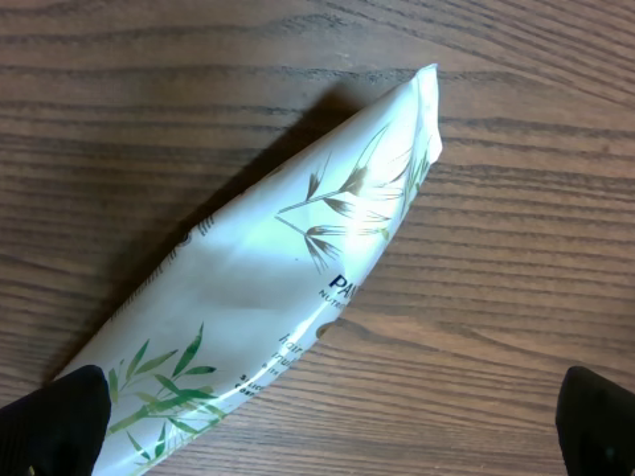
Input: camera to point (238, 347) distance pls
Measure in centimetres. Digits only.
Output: 14.9
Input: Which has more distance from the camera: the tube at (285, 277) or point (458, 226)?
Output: point (458, 226)
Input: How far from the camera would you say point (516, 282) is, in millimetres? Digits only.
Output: 214
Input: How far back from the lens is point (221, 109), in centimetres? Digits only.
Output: 17.1
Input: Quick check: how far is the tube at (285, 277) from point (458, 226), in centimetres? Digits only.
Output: 9.7
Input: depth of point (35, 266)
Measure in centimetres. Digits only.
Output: 17.7
